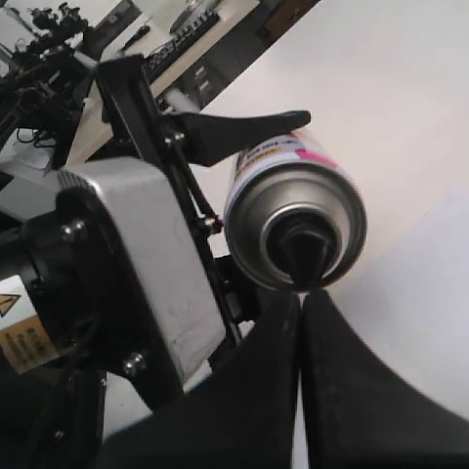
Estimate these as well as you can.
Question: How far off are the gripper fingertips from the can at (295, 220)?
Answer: 2 in.

